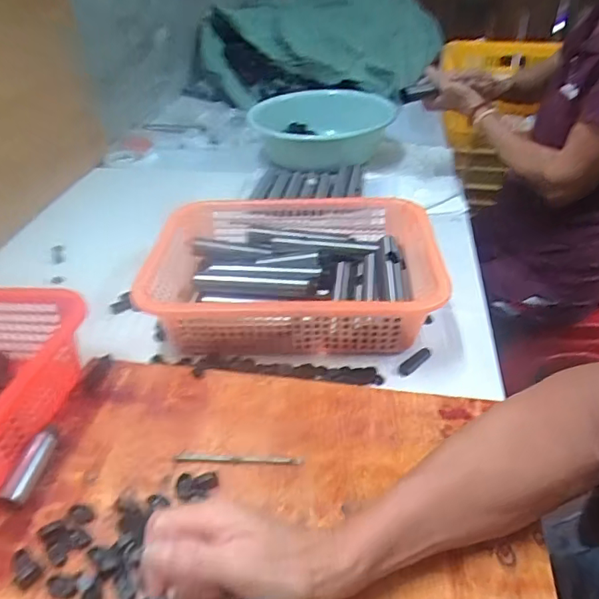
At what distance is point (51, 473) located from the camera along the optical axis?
45.1 centimetres

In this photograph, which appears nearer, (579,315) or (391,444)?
(391,444)

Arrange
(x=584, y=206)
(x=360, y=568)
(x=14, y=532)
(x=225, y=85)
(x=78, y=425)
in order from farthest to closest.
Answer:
(x=225, y=85) > (x=584, y=206) > (x=78, y=425) > (x=14, y=532) > (x=360, y=568)

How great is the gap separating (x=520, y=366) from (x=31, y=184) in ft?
3.56

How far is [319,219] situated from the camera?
0.71 meters

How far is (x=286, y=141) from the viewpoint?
93.8cm

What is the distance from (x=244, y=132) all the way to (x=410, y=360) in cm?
77.3

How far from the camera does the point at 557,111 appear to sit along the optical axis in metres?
0.88

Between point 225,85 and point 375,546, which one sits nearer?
point 375,546

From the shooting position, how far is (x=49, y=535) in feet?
1.30

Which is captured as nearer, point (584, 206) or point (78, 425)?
point (78, 425)

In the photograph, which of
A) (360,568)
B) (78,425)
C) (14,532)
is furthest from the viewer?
(78,425)

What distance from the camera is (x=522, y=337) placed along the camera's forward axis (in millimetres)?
980

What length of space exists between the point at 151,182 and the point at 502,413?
0.83 metres

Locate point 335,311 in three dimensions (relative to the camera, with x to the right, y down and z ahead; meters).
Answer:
(0.036, 0.012, 0.512)

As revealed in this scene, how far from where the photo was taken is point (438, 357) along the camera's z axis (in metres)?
0.57

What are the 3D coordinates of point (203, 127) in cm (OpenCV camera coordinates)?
(-22.6, -40.7, 119.2)

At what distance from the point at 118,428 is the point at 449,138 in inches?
38.99

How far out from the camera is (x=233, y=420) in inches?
19.24

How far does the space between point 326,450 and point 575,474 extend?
19.8 cm

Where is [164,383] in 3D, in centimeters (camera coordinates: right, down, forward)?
(-14.3, 8.9, 53.5)

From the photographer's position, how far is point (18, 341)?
21.66 inches

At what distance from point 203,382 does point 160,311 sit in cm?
8.8
